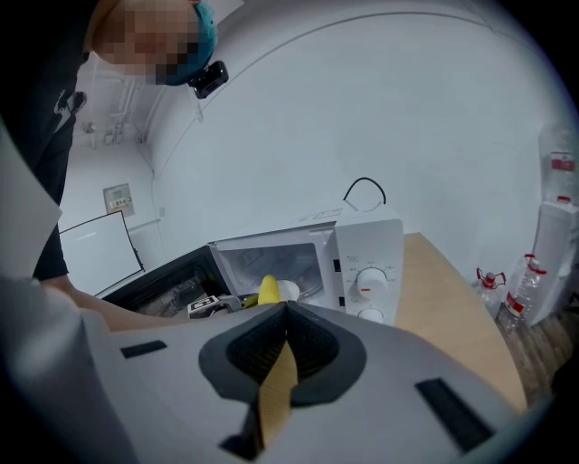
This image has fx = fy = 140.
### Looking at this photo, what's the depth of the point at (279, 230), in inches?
8.9 inches

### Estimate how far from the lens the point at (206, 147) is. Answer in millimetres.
896 millimetres

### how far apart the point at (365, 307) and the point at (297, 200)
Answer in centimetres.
63.5 centimetres

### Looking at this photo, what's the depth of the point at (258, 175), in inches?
30.9 inches

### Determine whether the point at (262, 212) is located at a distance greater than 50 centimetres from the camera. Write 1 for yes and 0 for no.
1

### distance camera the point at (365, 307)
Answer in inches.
6.7 inches

